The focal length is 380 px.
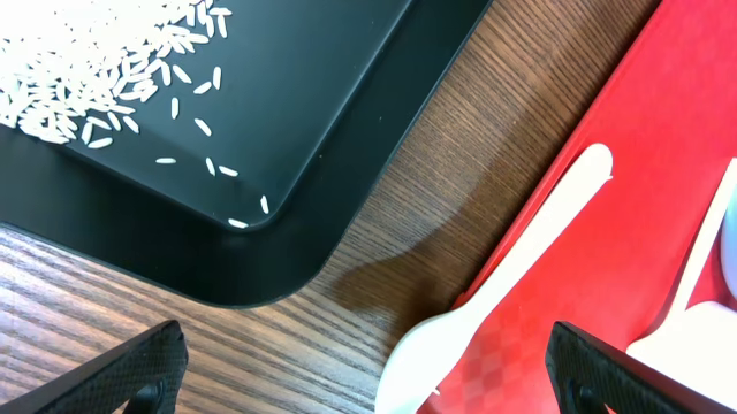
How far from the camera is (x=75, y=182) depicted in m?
0.108

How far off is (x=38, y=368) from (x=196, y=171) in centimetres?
9.0

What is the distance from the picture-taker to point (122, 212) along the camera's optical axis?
0.109 metres

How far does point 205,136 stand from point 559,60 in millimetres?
151

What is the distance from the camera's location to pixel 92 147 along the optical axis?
11.8 cm

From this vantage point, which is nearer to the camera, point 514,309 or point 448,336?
point 448,336

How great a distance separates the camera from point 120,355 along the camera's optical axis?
0.072m

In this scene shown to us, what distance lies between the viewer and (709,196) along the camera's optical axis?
21.9cm

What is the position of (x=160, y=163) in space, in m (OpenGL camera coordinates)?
(-0.070, 0.015, -0.125)

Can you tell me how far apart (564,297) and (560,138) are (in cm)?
8.7

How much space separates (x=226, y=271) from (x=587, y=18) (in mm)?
182

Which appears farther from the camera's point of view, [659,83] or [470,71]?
[659,83]

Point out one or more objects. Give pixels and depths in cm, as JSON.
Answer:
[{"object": "black tray", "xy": [289, 173], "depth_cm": 13.9}, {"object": "white spoon", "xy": [517, 265], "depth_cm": 17.6}]

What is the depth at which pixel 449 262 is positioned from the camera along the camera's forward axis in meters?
0.175

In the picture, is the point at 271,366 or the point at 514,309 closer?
the point at 271,366

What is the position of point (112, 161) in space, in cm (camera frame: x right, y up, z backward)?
(-8.4, 1.5, -12.0)

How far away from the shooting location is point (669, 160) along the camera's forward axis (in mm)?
201

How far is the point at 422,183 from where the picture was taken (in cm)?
16.0
